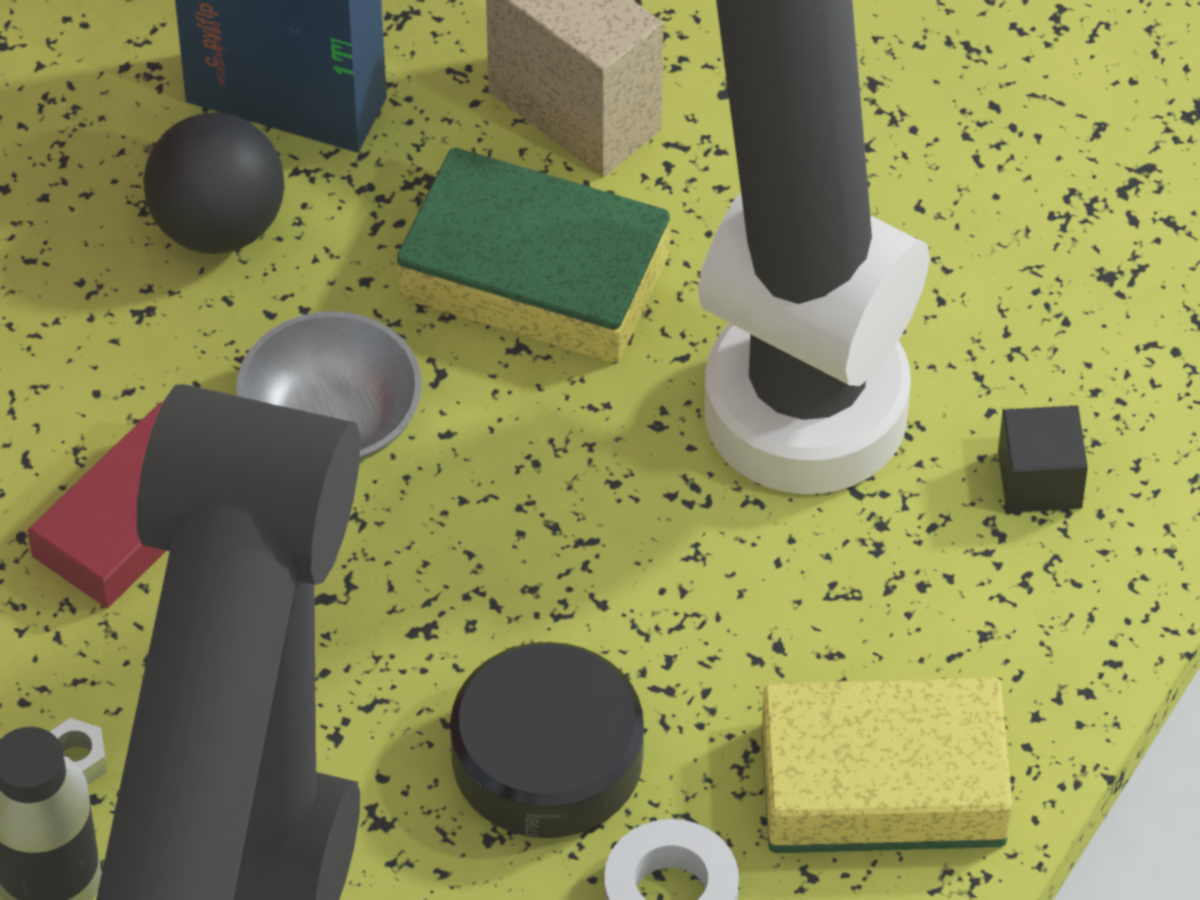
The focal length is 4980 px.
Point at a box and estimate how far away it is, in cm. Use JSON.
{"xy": [579, 73], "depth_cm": 234.6}
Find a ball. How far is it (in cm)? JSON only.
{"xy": [213, 183], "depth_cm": 231.7}
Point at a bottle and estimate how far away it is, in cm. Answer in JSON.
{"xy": [44, 821], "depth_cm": 209.7}
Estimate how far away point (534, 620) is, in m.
2.248
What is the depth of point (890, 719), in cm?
217.7
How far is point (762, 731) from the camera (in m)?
2.207
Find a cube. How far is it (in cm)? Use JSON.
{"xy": [1042, 458], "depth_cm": 225.6}
